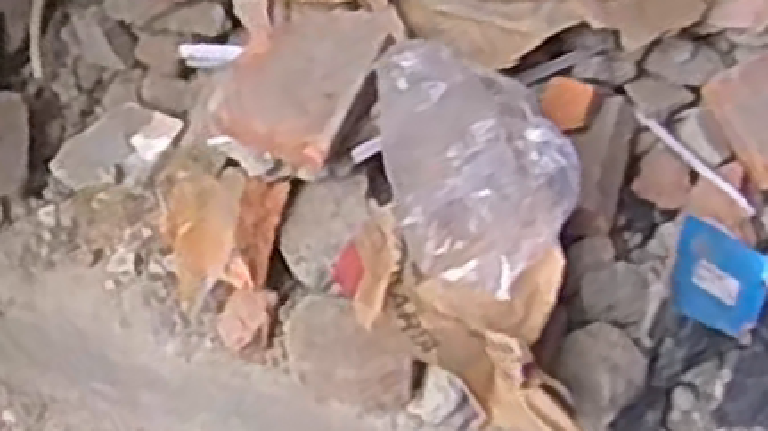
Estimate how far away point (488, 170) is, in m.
0.798
